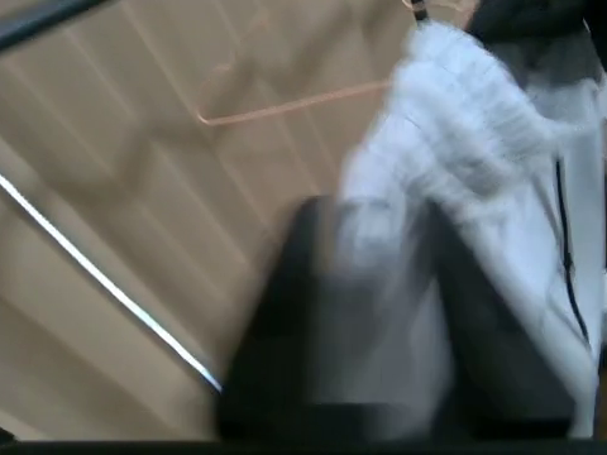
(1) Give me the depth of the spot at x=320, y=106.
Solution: About 84.8 centimetres.
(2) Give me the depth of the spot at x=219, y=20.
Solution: About 68.5 centimetres.
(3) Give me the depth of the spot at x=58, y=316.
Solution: About 70.3 centimetres.
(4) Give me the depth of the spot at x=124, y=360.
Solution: About 78.5 centimetres.
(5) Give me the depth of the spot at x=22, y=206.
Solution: About 60.4 centimetres.
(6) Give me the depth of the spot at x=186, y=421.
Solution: About 90.9 centimetres.
